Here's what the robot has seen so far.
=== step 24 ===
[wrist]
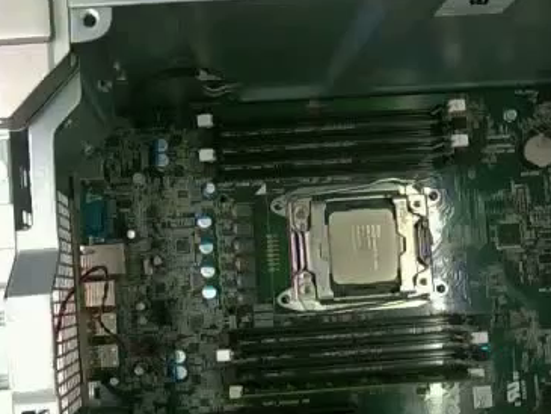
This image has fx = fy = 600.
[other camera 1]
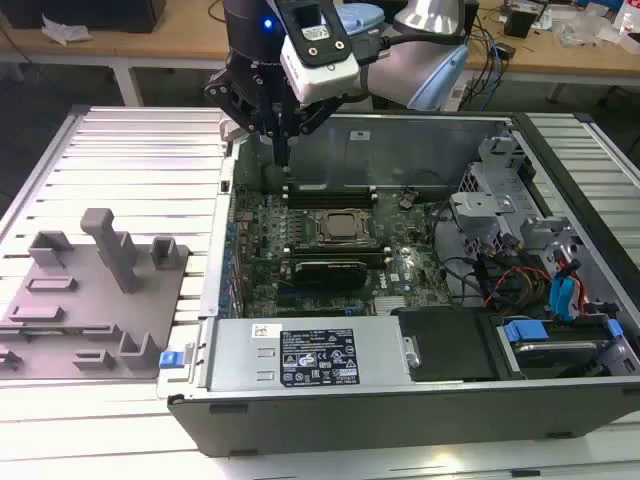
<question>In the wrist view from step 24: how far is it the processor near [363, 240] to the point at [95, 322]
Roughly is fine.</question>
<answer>I get 16 cm.</answer>
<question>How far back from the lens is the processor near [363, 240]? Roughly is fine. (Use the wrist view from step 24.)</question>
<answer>Somewhere near 36 cm.</answer>
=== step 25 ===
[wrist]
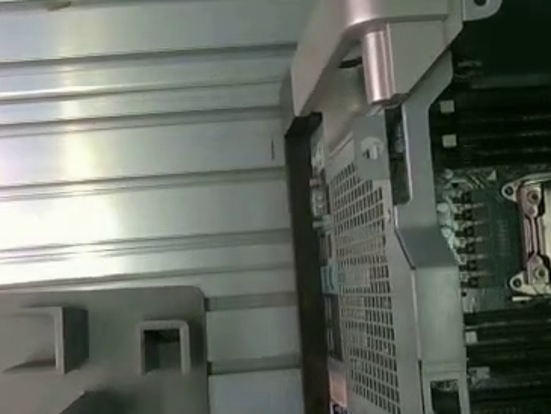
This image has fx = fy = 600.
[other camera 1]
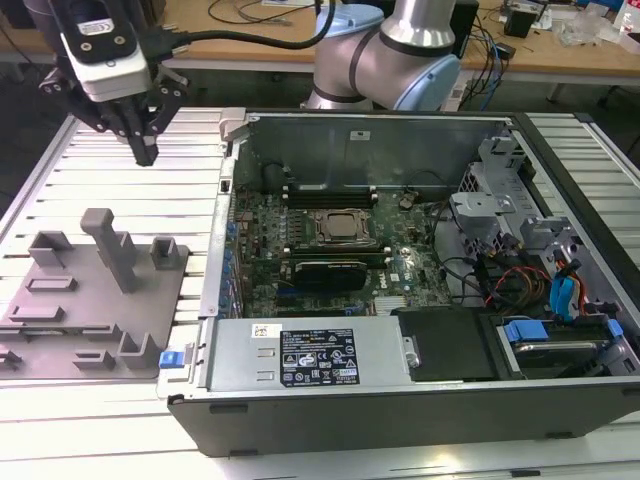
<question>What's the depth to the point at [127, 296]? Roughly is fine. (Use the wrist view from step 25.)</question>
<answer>36 cm.</answer>
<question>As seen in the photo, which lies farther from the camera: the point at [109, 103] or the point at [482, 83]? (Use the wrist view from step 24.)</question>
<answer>The point at [482, 83] is the more distant one.</answer>
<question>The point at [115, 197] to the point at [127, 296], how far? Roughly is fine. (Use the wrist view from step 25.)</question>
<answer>~6 cm</answer>
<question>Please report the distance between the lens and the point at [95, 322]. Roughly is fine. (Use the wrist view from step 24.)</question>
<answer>About 32 cm.</answer>
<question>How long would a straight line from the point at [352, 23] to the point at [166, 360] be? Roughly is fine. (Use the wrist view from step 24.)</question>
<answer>Somewhere around 21 cm.</answer>
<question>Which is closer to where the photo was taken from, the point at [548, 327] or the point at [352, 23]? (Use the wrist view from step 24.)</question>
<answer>The point at [352, 23] sits closer.</answer>
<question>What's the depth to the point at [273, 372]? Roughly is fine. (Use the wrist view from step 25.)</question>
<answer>Roughly 37 cm from the viewpoint.</answer>
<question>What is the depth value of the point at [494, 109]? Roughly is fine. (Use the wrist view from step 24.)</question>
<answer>The depth is 39 cm.</answer>
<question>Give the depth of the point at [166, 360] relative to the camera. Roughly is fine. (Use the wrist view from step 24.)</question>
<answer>The point at [166, 360] sits about 34 cm away.</answer>
